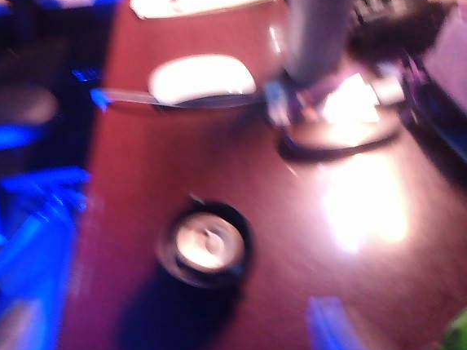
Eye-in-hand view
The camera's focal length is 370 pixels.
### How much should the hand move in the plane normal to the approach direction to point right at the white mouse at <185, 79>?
left by 2.8 centimeters, down by 6.7 centimeters

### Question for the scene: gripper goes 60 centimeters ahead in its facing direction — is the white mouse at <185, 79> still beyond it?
no

